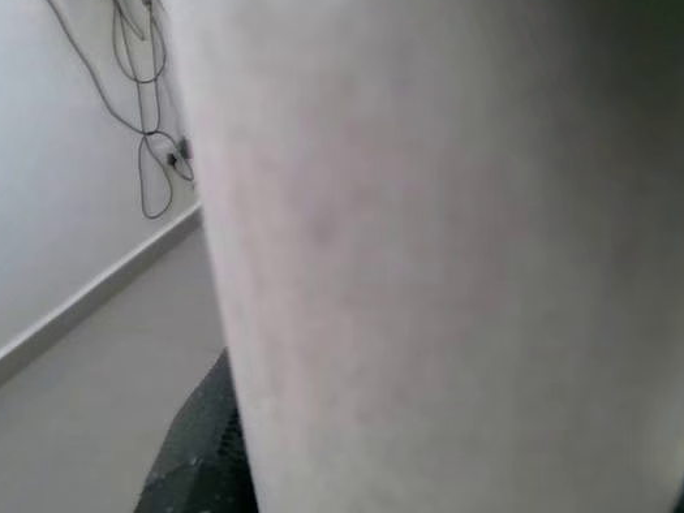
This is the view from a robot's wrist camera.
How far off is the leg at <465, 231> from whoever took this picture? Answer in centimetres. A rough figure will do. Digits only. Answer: 5
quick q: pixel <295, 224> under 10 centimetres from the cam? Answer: Yes.
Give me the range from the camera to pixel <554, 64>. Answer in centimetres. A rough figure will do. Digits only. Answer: 4
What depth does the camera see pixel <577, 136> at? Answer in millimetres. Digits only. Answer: 41
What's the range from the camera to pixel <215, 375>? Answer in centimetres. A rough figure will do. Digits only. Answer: 8
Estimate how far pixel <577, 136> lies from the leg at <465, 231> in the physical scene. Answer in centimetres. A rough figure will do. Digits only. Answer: 1
